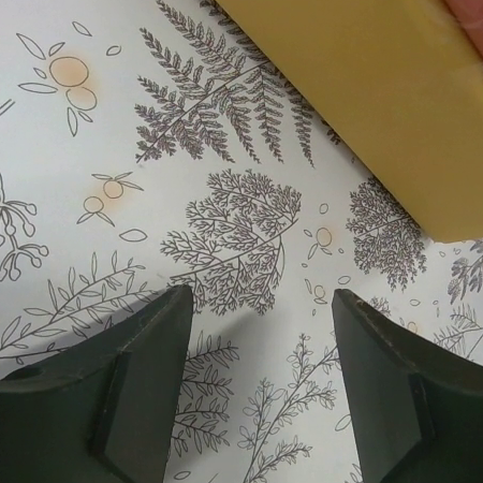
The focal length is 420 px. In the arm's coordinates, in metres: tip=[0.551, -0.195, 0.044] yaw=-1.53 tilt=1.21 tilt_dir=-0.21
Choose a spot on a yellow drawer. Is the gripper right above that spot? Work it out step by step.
Yellow drawer: pixel (403, 102)
Where the gripper would land: (234, 302)
Offset right in the picture ≈ 0.050 m
Offset up in the picture ≈ 0.080 m
Picture right, in the arm's axes = (cos(yaw), sin(yaw)) = (cos(-1.53), sin(-1.53)) = (0.041, -0.999)
Picture up, in the arm's axes = (-sin(yaw), cos(yaw)) = (0.999, 0.041)
Move = offset right · picture right + offset up · picture up = 0.050 · (0.041, -0.999) + 0.080 · (0.999, 0.041) = (0.082, -0.047) m
Target = tip + move = (0.551, -0.195) + (0.082, -0.047) = (0.633, -0.242) m
Distance to move = √(0.082² + (-0.047)²) = 0.095 m
Lined up (within 0.02 m)? 0.095 ≥ 0.02, so no
